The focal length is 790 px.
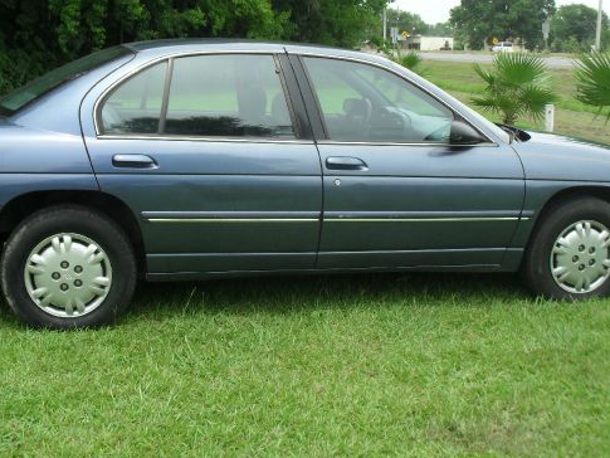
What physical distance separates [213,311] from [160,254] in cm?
53

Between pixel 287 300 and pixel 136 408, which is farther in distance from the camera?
pixel 287 300

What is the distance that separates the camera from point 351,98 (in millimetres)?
4533

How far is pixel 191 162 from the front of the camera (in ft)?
13.3

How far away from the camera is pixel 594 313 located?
4594 mm

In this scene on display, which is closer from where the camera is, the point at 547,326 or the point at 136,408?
the point at 136,408

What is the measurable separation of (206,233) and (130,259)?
0.42 m

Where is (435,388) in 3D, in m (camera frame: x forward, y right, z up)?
(3.59, 0.59, -0.71)

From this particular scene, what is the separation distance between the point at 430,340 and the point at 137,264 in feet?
5.30

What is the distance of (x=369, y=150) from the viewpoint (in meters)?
4.35

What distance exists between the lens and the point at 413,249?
4495mm

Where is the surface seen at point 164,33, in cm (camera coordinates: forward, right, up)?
(2392, -431, 598)

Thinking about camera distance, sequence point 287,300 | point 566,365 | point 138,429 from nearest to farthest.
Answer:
point 138,429, point 566,365, point 287,300

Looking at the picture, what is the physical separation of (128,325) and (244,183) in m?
0.99

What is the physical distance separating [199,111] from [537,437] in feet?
7.55

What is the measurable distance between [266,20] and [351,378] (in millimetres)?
21886

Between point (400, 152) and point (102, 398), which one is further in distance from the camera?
point (400, 152)

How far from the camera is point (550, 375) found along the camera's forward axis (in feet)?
12.3

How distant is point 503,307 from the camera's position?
4666 mm

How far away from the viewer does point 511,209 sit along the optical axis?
4.56m

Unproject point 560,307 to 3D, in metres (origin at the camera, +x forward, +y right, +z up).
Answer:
(4.69, 1.50, -0.46)

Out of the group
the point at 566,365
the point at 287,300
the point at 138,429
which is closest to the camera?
the point at 138,429

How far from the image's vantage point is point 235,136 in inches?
165
